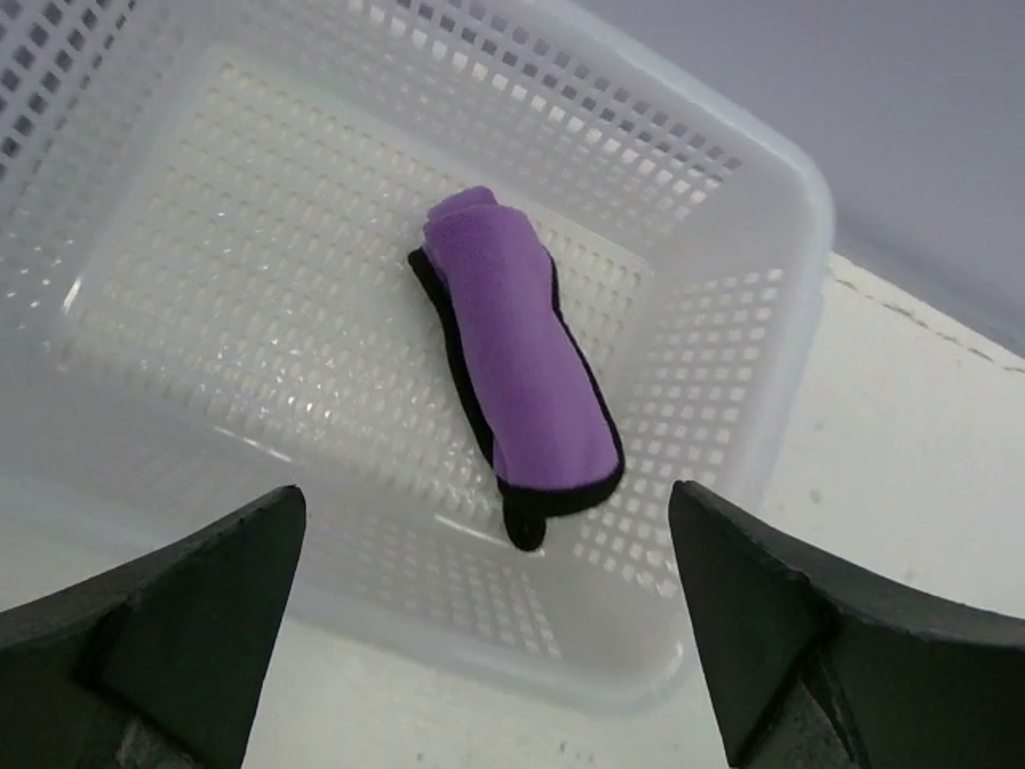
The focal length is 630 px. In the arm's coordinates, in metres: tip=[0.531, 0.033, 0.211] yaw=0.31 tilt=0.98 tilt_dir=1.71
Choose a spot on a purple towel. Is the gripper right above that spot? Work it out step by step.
Purple towel: pixel (535, 409)
Spot straight below the gripper: (413, 477)
Offset right in the picture ≈ 0.051 m
Offset up in the picture ≈ 0.033 m
Picture right, in the arm's axes = (cos(yaw), sin(yaw)) = (cos(0.31), sin(0.31)) = (0.952, 0.305)
Picture up, in the arm's axes = (-sin(yaw), cos(yaw)) = (-0.305, 0.952)
Move = offset right * picture right + offset up * picture up = 0.051 * (0.952, 0.305) + 0.033 * (-0.305, 0.952) = (0.038, 0.047) m
Goal = tip + move = (0.531, 0.033) + (0.038, 0.047) = (0.569, 0.080) m
Length of the move = sqrt(0.038^2 + 0.047^2) = 0.060 m
Lined up (within 0.02 m)? 0.060 >= 0.02, so no
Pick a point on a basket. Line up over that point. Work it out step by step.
Basket: pixel (226, 169)
Spot straight below the gripper: (413, 477)
Offset right in the picture ≈ -0.098 m
Offset up in the picture ≈ 0.154 m
Picture right, in the arm's axes = (cos(yaw), sin(yaw)) = (cos(0.31), sin(0.31)) = (0.952, 0.305)
Picture up, in the arm's axes = (-sin(yaw), cos(yaw)) = (-0.305, 0.952)
Move = offset right * picture right + offset up * picture up = -0.098 * (0.952, 0.305) + 0.154 * (-0.305, 0.952) = (-0.140, 0.117) m
Goal = tip + move = (0.531, 0.033) + (-0.140, 0.117) = (0.391, 0.150) m
Length of the move = sqrt((-0.140)^2 + 0.117^2) = 0.182 m
Lined up before moving (within 0.02 m)? 0.182 >= 0.02, so no
